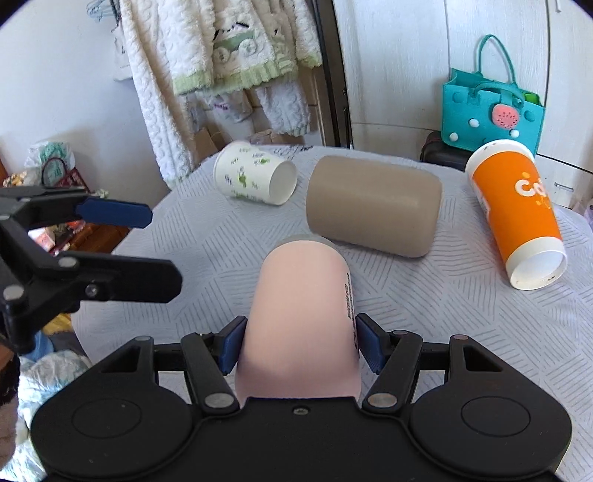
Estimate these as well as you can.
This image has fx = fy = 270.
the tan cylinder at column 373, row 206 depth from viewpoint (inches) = 7.9
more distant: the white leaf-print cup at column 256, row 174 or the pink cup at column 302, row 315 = white leaf-print cup
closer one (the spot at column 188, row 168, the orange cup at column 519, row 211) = orange cup at column 519, row 211
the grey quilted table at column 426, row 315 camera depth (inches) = 7.5
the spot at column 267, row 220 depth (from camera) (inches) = 11.7
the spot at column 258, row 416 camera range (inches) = 2.0
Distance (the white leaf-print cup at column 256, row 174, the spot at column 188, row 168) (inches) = 28.8
